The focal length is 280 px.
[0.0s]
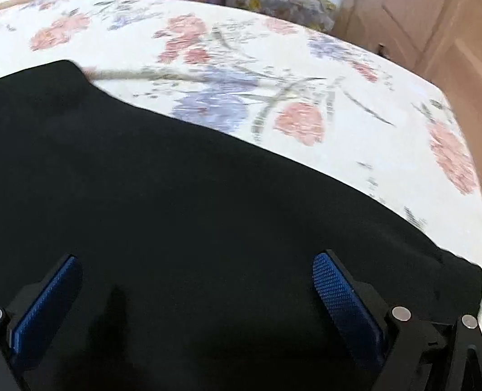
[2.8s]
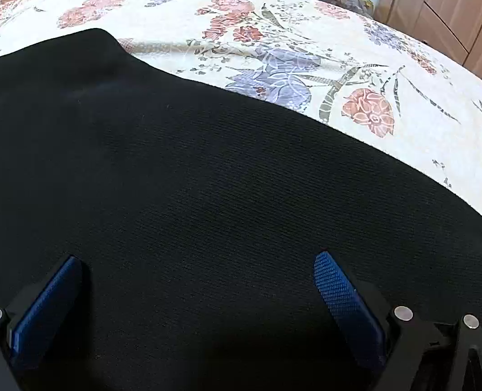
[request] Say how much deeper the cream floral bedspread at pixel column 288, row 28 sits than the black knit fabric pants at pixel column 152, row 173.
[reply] 5.1 inches.
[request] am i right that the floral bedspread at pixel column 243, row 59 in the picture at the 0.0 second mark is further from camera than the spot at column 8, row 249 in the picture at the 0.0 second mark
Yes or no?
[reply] Yes.
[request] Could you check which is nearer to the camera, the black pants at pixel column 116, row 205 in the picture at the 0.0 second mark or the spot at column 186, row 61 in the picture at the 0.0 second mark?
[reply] The black pants at pixel column 116, row 205 in the picture at the 0.0 second mark.
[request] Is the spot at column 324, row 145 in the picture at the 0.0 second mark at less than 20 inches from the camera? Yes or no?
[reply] Yes.
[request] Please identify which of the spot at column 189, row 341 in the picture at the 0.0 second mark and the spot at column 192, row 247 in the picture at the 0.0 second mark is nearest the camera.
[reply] The spot at column 189, row 341 in the picture at the 0.0 second mark.
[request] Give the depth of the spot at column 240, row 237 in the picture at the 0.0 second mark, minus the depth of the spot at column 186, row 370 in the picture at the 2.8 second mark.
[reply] 2.4 inches.
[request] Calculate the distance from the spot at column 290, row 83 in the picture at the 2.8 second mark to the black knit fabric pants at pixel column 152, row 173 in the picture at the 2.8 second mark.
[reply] 5.3 inches.
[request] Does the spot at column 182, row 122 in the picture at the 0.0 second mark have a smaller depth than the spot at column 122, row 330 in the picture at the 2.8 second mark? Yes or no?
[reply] No.
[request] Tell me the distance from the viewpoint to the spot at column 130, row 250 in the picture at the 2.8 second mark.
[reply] 4.3 inches.
